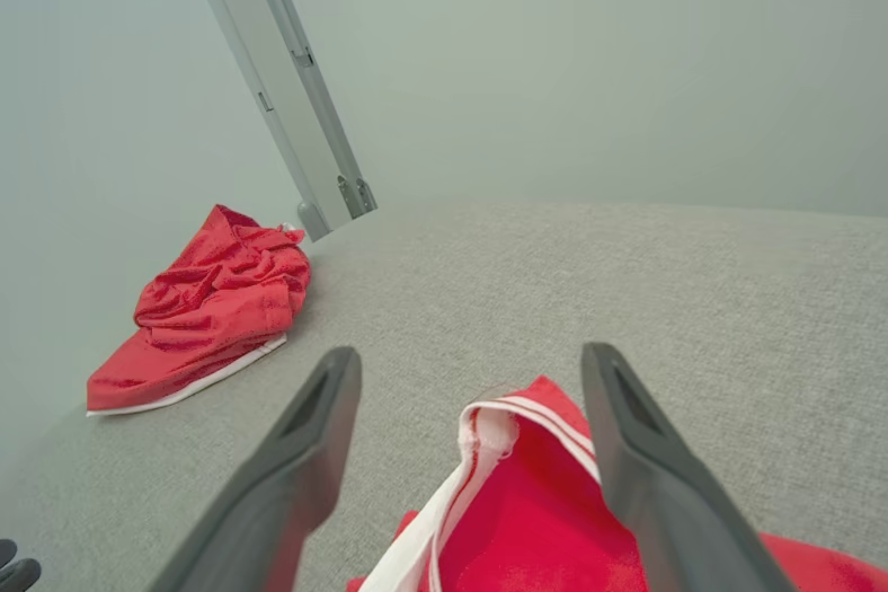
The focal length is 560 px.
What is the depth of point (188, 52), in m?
0.921
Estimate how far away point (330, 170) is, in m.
1.181
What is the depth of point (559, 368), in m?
0.291
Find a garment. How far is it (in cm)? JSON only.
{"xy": [218, 307], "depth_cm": 40.8}
